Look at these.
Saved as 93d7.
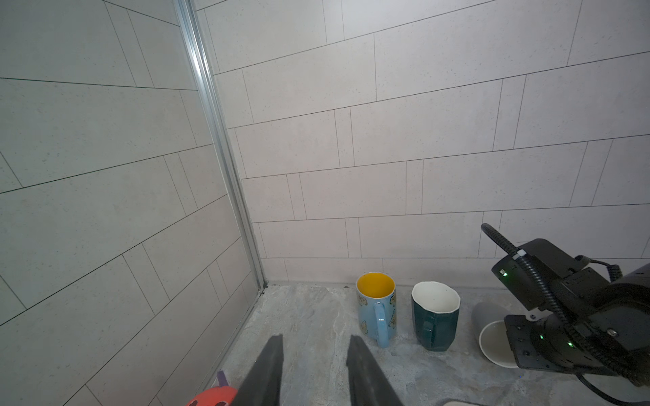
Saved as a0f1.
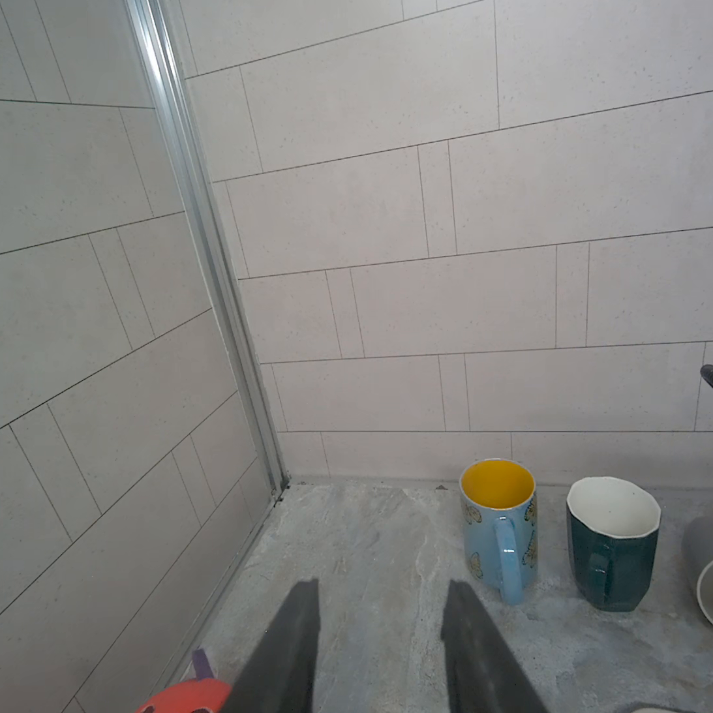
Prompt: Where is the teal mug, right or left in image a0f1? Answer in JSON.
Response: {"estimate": "right"}

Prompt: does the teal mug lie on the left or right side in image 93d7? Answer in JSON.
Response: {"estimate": "right"}

